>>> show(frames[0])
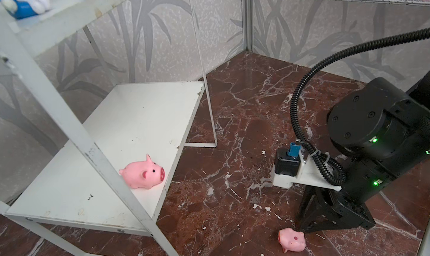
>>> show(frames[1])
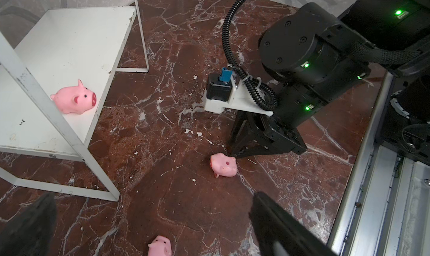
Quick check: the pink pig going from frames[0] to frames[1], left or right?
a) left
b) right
a
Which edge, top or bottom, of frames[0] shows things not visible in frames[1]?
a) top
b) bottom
a
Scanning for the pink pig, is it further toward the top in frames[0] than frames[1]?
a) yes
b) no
b
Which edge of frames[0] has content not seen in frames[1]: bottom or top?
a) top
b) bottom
a
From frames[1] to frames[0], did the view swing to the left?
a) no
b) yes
b
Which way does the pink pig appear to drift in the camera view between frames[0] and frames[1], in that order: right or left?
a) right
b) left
b
